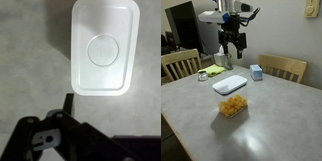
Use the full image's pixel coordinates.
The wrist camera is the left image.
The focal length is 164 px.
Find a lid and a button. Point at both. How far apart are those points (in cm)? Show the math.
Lid: pixel (100, 78), depth: about 28.4 cm
Button: pixel (103, 50), depth: about 27.1 cm
Difference across the image: about 4.5 cm
Depth difference = 28.4 - 27.1 = 1.3 cm
Distance = sqrt(difference across the image^2 + depth difference^2) = sqrt(4.5^2 + 1.3^2) = 4.7 cm
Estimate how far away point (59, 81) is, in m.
0.45
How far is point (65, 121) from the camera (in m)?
0.11
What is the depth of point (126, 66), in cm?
28.1
